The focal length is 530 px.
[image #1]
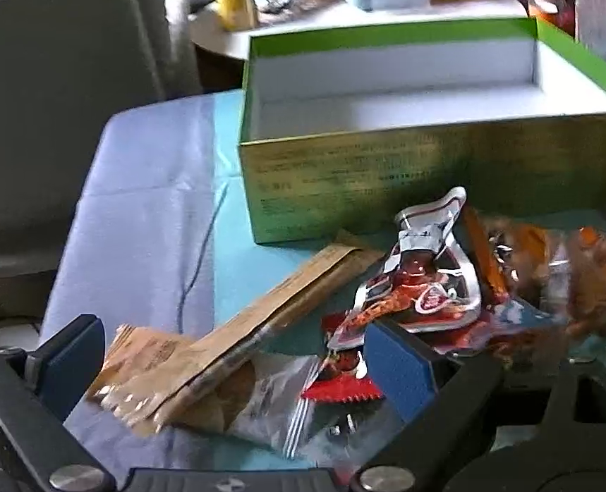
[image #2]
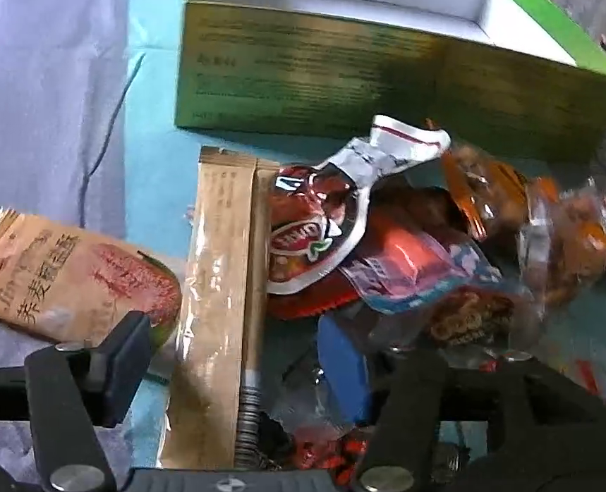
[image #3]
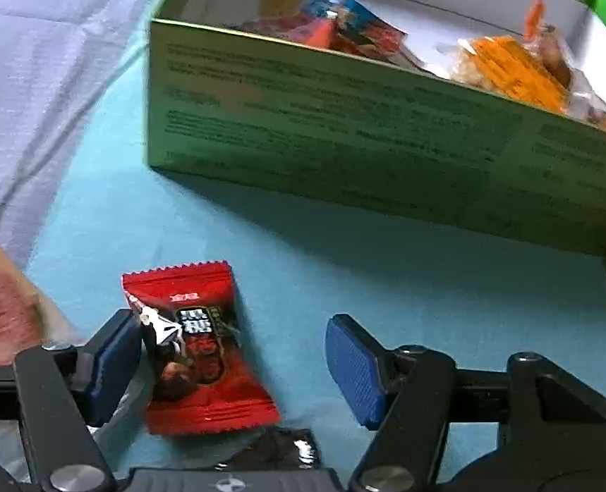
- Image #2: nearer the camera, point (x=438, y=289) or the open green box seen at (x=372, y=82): Point (x=438, y=289)
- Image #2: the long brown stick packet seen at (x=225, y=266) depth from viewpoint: 15 cm
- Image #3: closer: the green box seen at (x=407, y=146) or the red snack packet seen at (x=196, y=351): The red snack packet
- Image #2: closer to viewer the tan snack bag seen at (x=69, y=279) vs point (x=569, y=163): The tan snack bag seen at (x=69, y=279)
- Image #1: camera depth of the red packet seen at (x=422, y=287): 24 cm
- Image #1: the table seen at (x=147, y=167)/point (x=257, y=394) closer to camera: Point (x=257, y=394)
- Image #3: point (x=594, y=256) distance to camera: 23 cm
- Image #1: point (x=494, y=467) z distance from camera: 7 cm
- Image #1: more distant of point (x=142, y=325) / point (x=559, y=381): Point (x=142, y=325)
